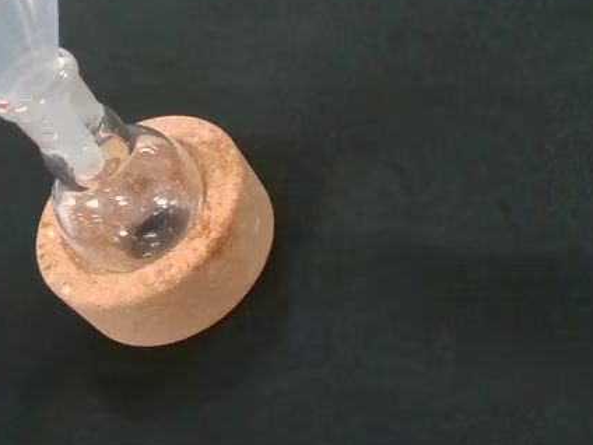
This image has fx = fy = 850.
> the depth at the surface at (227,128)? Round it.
Roughly 34 cm.
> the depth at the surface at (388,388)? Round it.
Roughly 25 cm.
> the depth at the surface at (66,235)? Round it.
Roughly 29 cm.
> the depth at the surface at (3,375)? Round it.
Roughly 31 cm.
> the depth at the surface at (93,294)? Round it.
Roughly 28 cm.
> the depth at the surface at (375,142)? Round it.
Roughly 31 cm.
